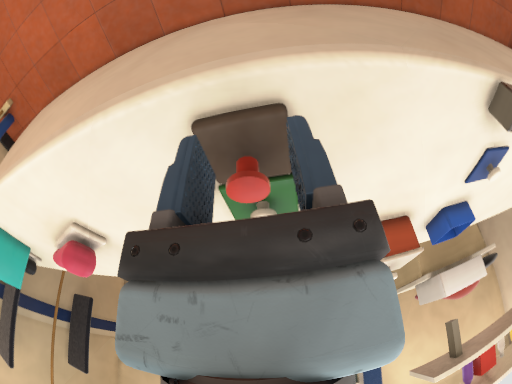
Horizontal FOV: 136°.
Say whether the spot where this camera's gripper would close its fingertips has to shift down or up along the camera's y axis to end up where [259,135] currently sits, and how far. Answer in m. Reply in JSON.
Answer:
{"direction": "up", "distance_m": 0.023}

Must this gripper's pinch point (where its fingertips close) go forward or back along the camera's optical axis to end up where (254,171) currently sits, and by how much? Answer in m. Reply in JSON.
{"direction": "forward", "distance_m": 0.035}

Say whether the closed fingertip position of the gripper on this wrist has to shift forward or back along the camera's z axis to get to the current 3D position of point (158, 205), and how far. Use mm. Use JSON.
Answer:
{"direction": "back", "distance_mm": 39}

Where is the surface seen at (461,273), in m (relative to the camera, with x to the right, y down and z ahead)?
(1.301, 0.516, 0.846)

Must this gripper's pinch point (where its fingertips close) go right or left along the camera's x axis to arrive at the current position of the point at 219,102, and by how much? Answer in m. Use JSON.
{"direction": "left", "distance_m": 0.025}

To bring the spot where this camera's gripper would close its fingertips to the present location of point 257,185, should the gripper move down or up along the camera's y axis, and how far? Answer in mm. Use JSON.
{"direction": "down", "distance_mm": 21}

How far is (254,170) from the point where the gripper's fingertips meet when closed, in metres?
0.049

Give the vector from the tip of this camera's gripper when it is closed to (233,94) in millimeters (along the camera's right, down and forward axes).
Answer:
(-13, -54, 35)

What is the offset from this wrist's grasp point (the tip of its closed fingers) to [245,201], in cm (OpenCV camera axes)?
(-0.3, 3.4, 5.5)

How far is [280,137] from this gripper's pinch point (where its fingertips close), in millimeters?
67

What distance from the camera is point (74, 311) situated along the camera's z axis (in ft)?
4.521

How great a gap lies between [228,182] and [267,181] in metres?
0.030

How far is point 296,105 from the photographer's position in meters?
0.175

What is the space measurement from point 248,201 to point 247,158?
37mm

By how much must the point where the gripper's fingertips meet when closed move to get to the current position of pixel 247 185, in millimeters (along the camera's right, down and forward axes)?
(-1, 21, 36)

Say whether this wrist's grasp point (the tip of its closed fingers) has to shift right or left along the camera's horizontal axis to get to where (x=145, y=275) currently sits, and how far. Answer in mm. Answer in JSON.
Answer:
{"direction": "left", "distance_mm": 32}

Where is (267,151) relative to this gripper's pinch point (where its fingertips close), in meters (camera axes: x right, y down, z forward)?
(0.016, -0.012, 0.071)

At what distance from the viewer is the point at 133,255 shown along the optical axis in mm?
69

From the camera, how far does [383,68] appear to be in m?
0.140

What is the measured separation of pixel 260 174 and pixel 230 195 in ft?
0.104
